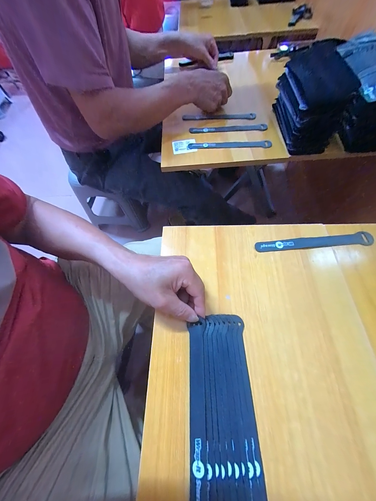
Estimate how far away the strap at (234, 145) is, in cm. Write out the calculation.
Edge pixels: (187, 145), (271, 144)
Physical size ≈ 20.9 cm
Size in the image = sqrt((271 - 187)^2 + (145 - 144)^2) = 84 px
Focal length ≈ 180 px
Distance from the camera = focal length * physical size / size in the image = 180 * 20.9 / 84 = 44.8 cm
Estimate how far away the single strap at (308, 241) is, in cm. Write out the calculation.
Edge pixels: (254, 245), (373, 238)
Physical size ≈ 21.0 cm
Size in the image = sqrt((373 - 254)^2 + (245 - 238)^2) = 119 px
Distance from the camera = focal length * physical size / size in the image = 180 * 21.0 / 119 = 31.8 cm
